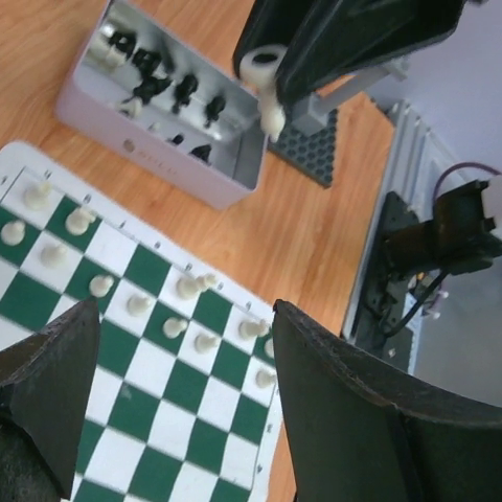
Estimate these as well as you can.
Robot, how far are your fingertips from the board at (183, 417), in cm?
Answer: The board at (183, 417) is 25.4 centimetres away.
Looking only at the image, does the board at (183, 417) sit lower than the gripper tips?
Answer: Yes.
